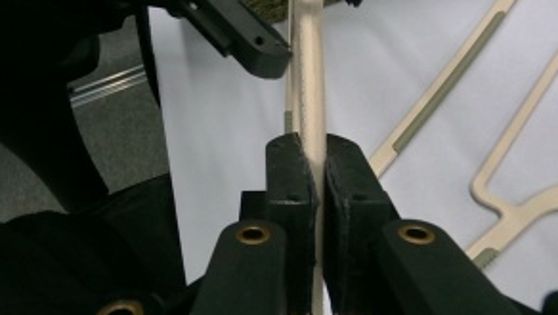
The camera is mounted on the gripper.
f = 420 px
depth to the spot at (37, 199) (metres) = 1.19
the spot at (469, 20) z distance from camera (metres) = 0.31
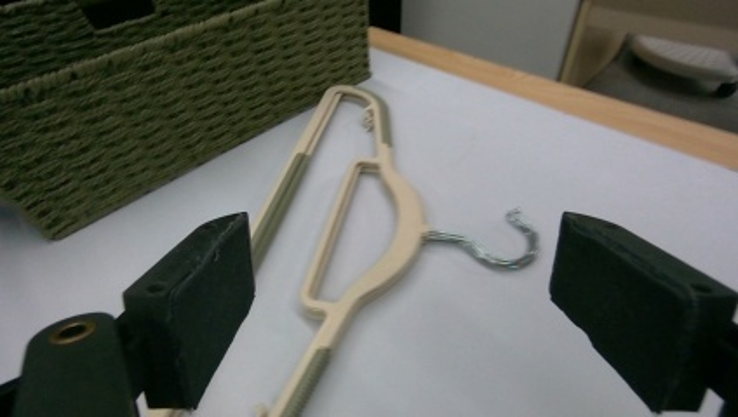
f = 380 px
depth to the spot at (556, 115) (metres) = 0.39
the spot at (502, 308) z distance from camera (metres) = 0.24
